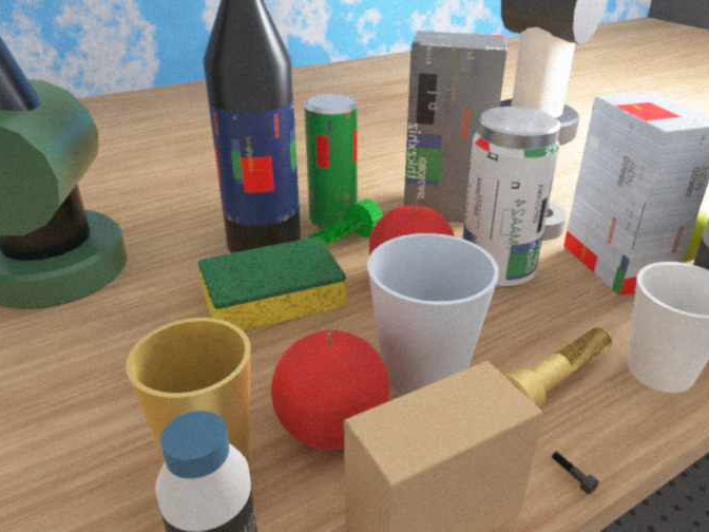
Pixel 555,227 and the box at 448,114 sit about 16.3 cm from each other.
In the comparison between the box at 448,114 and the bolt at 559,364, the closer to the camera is the bolt.
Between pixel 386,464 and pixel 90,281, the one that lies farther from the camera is pixel 90,281.
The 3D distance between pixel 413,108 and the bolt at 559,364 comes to 30.4 cm.
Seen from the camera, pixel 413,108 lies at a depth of 62.3 cm.
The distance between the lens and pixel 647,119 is 49.9 cm.
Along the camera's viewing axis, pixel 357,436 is 31.2 cm out.
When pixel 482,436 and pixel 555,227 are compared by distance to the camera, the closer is pixel 482,436.
